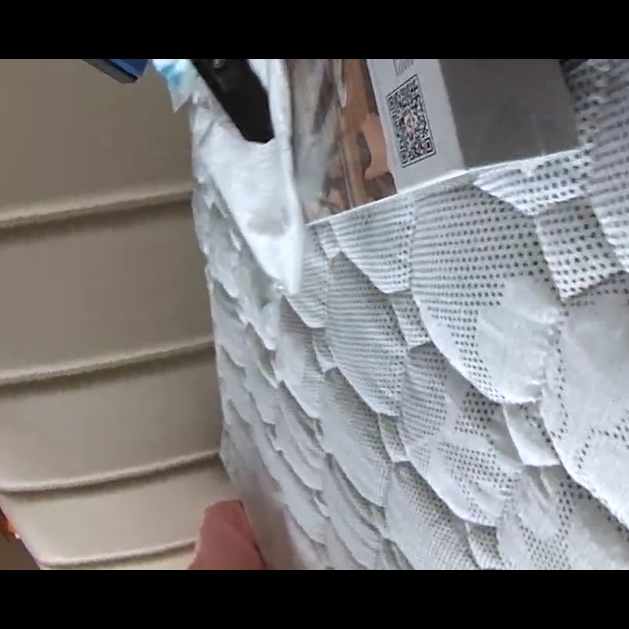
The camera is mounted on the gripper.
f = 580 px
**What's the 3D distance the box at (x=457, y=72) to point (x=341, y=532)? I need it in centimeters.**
33.2 cm

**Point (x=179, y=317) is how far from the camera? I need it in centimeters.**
60.6 cm

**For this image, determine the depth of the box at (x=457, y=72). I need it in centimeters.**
10.4 cm

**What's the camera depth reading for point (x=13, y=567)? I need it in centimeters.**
122.8 cm

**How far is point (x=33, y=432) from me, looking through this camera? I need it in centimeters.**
61.8 cm

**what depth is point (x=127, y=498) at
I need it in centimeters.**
72.7 cm

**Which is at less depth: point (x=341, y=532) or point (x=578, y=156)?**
point (x=578, y=156)

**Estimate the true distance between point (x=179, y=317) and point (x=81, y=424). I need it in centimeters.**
18.5 cm

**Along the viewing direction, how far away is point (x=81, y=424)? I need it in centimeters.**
63.3 cm

